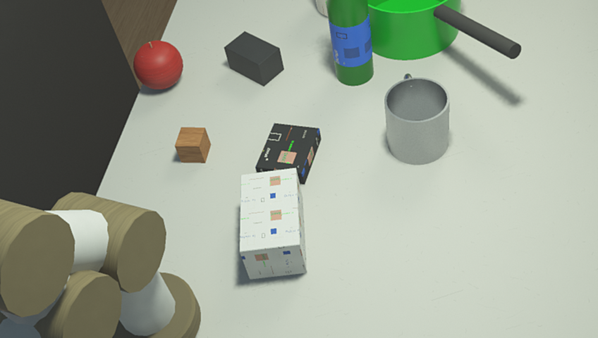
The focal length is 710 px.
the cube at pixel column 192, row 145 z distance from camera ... 101.5 centimeters
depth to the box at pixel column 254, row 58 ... 110.5 centimeters
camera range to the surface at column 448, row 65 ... 110.0 centimeters
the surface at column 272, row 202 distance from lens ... 89.0 centimeters
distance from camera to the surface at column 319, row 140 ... 102.8 centimeters
